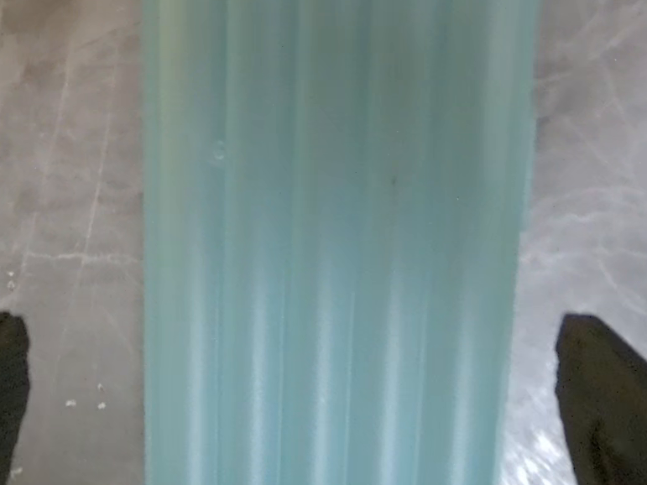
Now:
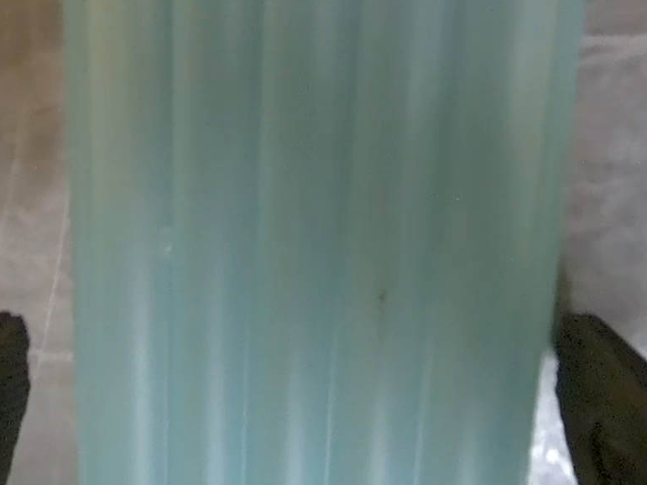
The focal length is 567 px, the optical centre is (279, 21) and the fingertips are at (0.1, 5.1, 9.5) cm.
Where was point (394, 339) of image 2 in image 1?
[405, 223]
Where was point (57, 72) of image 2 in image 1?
[105, 10]
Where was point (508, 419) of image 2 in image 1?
[494, 294]
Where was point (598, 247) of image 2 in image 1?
[544, 130]
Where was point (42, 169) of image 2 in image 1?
[87, 93]
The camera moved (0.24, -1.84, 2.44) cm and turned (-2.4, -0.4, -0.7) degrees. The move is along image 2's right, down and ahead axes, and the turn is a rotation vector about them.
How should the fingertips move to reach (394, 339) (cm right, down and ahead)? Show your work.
Same point in image 1: (405, 223)
Lens distortion: small
Without the rotation = (405, 223) rotated by (2.4, 0.4, 0.7) degrees = (405, 198)
Parallax in y = 198 - 339 = -141 px
Pixels from centre = 198 - 21 = 177 px
Depth = (focal length * move down - pixels from centre * move ahead) / parallax = (567 * (-1.84) - 177 * 2.44) / (-141) = (-1043.28 - 431.88) / (-141) = -1475.16 / (-141) = 10.5 cm
Right of the camera ≈ 2.1 cm
Down from the camera ≈ 5.5 cm
From the fingertips = (right, down, depth) - fingertips = (2.1, 5.5, 10.5) - (0.1, 5.1, 9.5) = (2.0, 0.4, 1.0) cm
If I closed now, would that point be between the fingertips? maybe
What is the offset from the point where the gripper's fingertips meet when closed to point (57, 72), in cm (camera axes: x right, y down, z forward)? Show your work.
Same point in image 1: (105, 10)
Lens distortion: small
Without the rotation = (105, 10) rotated by (2.4, 0.4, 0.7) degrees = (109, -16)
Parallax in y = -16 - 72 = -88 px
Pixels from centre = -16 - 21 = -37 px
Depth = (focal length * move down - pixels from centre * move ahead) / parallax = (567 * (-1.84) - (-37) * 2.44) / (-88) = (-1043.28 - (-90.28)) / (-88) = -953 / (-88) = 10.8 cm
Right of the camera = (x - centre x) * depth / focal length = (57 - 279) * 10.8 / 567 = -4.2 cm
Down from the camera = (y - centre y) * depth / focal length = (72 - 21) * 10.8 / 567 = 1.0 cm
From the fingertips = (right, down, depth) - fingertips = (-4.2, 1.0, 10.8) - (0.1, 5.1, 9.5) = (-4.3, -4.1, 1.3) cm
If I closed now, would that point be between the fingertips? no
